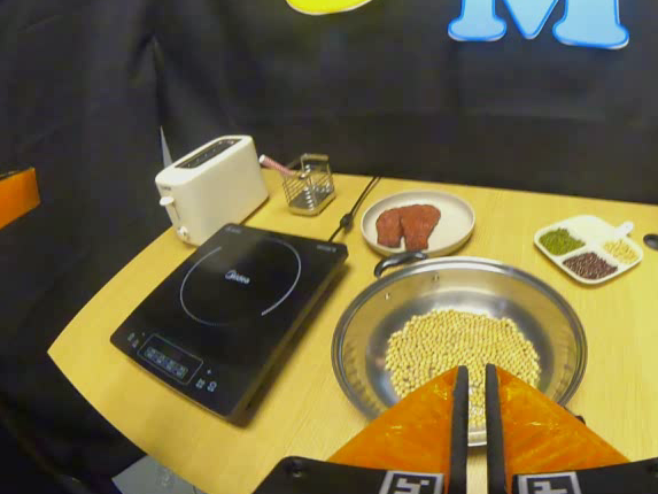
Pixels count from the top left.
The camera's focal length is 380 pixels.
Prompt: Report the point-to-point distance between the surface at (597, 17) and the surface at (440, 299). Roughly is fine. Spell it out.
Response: sixty-three centimetres

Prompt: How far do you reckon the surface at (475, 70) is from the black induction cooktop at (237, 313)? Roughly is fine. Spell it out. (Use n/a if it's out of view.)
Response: sixty-four centimetres

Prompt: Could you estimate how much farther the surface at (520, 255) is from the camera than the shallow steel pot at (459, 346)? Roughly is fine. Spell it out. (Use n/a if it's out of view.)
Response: twelve centimetres

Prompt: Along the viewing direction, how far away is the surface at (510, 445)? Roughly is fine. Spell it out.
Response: eight centimetres

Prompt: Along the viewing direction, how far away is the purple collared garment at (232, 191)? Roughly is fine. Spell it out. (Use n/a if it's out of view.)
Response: n/a

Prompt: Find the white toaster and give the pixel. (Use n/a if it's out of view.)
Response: (210, 187)

